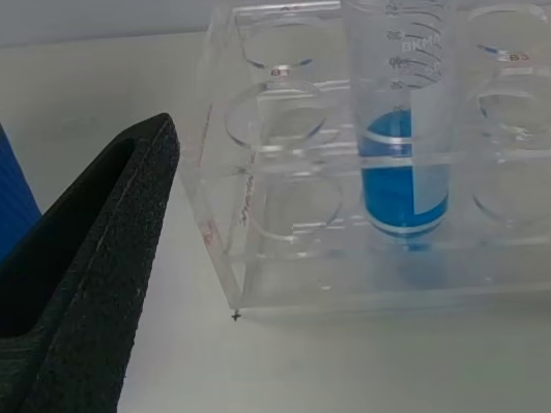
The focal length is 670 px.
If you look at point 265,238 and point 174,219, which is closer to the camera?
point 265,238

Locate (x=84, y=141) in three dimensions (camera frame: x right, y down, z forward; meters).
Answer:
(-0.093, -0.033, 0.351)

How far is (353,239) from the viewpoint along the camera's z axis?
26.1 centimetres

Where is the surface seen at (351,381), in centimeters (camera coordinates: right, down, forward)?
(2.7, 6.0, 23.3)

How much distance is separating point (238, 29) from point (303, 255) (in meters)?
0.14

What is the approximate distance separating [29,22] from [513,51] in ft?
0.86

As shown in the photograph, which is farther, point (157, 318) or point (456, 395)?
point (157, 318)

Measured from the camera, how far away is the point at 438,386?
224mm

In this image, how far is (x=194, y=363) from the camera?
0.25 meters

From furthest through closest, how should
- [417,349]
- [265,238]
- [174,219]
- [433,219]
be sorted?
[174,219] > [265,238] > [417,349] > [433,219]

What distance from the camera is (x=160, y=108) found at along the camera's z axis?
35.9 centimetres

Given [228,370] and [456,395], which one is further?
[228,370]

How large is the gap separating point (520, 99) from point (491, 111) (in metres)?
0.01

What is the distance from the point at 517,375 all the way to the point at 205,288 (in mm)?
122

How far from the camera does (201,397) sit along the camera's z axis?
24.1 centimetres

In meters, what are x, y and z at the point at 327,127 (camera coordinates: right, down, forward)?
(0.024, -0.035, 0.299)

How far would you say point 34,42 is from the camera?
15.66 inches

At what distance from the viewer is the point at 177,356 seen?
254 mm

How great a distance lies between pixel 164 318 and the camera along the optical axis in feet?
0.88

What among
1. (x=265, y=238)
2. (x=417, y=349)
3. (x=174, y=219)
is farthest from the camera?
(x=174, y=219)

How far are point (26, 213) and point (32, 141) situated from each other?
0.12 meters

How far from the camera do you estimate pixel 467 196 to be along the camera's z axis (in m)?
0.26

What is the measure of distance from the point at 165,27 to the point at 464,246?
22.1 cm
